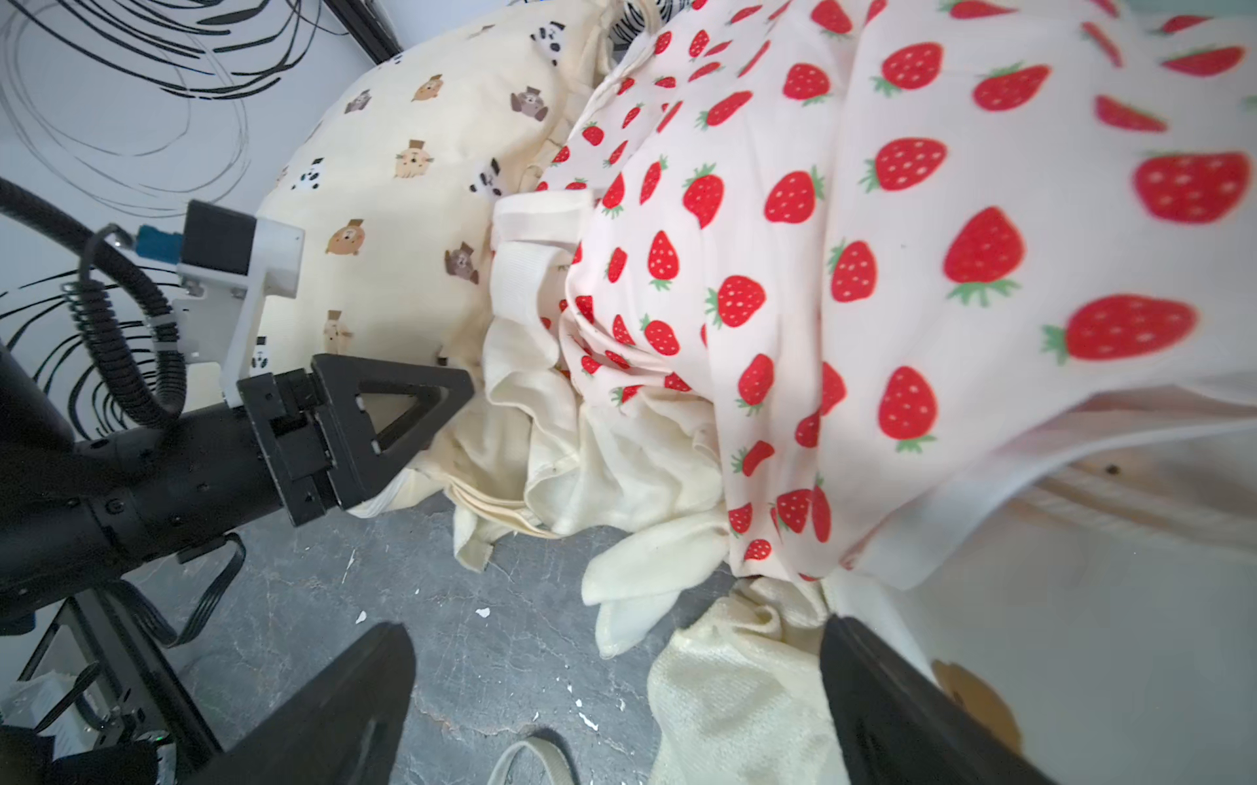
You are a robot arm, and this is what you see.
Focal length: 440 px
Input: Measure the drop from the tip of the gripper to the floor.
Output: 17.9 cm
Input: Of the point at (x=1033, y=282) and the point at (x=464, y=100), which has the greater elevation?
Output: the point at (x=1033, y=282)
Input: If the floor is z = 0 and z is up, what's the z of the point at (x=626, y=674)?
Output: 0.0 cm
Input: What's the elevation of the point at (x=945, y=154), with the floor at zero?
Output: 16.7 cm
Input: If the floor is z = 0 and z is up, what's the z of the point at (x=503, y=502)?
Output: 3.7 cm
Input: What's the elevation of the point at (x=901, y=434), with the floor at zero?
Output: 15.2 cm
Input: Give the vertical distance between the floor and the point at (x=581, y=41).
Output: 7.0 cm
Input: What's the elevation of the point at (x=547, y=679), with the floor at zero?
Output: 0.0 cm
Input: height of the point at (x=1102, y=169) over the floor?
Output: 17.3 cm
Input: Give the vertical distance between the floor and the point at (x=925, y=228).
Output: 16.5 cm
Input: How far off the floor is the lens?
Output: 27.9 cm
